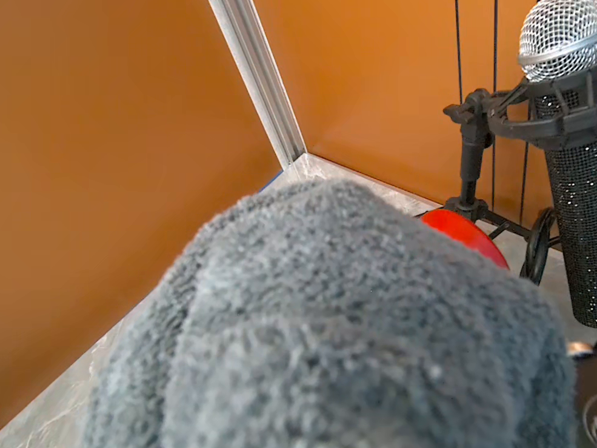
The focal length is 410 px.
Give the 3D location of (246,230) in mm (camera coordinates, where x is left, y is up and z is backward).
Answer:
(8, -1, -63)

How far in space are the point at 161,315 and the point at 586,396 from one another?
0.465 ft

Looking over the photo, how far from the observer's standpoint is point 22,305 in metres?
0.56

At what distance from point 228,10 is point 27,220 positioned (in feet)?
1.21

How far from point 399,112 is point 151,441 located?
50.7cm

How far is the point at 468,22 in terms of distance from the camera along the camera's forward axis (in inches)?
14.75

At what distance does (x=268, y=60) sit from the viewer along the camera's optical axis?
0.65 m

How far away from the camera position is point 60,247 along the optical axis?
0.56 m

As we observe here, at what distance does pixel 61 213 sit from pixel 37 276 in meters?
0.09

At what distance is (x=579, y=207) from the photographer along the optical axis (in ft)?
0.88

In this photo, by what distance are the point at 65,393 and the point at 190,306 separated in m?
0.60

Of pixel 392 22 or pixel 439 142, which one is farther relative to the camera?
pixel 439 142

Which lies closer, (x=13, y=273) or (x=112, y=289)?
(x=13, y=273)

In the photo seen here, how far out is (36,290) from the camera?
56.1 cm

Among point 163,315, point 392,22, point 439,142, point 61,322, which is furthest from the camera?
point 61,322

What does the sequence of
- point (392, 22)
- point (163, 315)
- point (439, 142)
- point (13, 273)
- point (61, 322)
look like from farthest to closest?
1. point (61, 322)
2. point (13, 273)
3. point (439, 142)
4. point (392, 22)
5. point (163, 315)

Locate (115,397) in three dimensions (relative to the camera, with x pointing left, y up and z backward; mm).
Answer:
(27, -24, -60)

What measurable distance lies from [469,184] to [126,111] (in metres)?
0.44

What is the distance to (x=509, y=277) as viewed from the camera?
2.40 inches

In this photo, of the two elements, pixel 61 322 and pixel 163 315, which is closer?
pixel 163 315

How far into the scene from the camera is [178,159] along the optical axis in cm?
63.7

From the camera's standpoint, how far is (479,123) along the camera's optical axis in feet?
1.09

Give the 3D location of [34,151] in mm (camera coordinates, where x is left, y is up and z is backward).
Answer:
(311, 77, -517)
